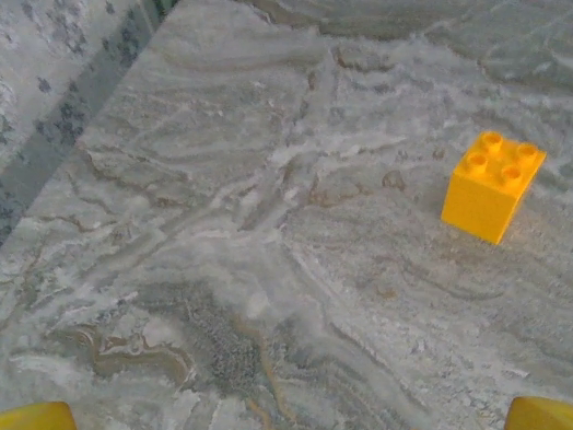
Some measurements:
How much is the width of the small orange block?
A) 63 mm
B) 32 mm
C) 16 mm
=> B
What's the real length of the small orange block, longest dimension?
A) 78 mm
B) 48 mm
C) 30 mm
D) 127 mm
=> B
